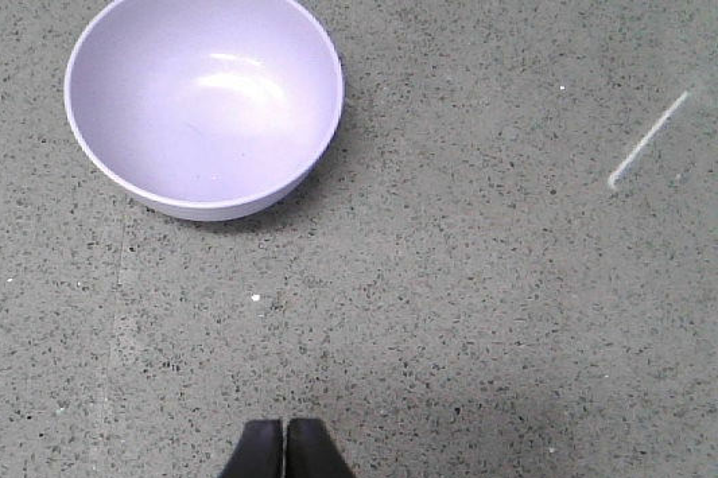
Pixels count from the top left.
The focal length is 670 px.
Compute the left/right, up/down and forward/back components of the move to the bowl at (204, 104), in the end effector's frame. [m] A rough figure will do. left 0.04, up 0.04, forward 0.29
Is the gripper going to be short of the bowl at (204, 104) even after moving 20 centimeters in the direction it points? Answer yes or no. yes
